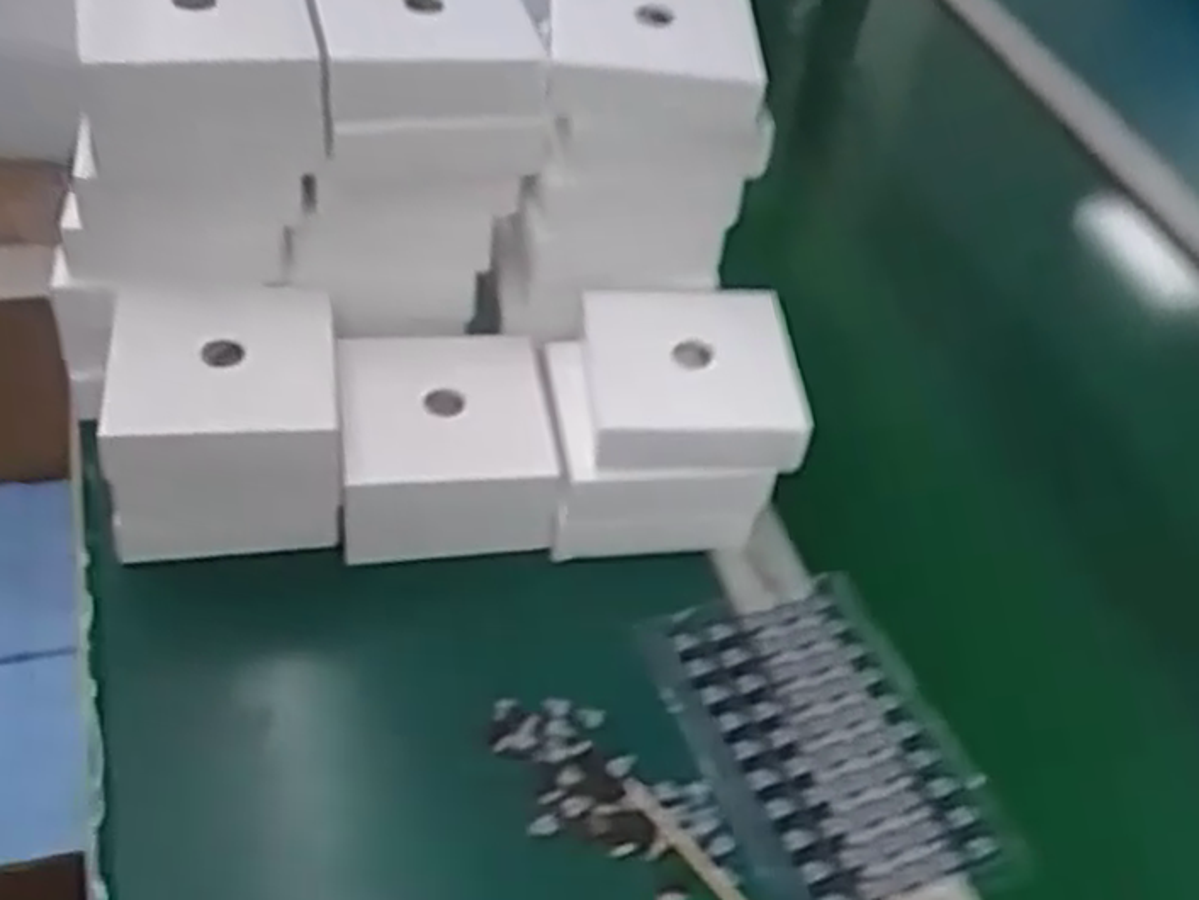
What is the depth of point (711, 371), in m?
0.624
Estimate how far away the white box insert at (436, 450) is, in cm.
64.2
